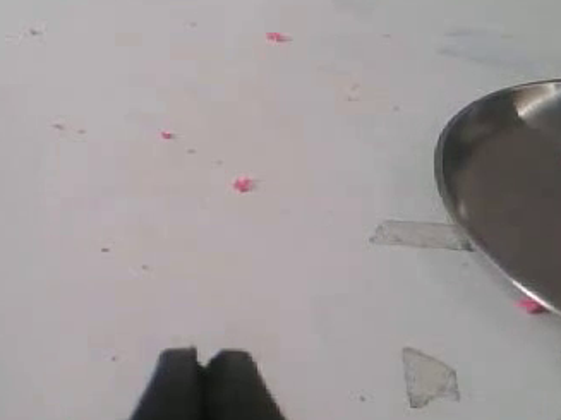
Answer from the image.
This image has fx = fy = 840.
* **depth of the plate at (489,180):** 0.437 meters.
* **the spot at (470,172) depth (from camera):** 0.442 meters.
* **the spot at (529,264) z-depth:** 0.387 meters.
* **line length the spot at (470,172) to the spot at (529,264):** 0.071 meters.
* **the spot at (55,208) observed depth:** 0.381 meters.
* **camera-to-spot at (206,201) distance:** 0.398 meters.
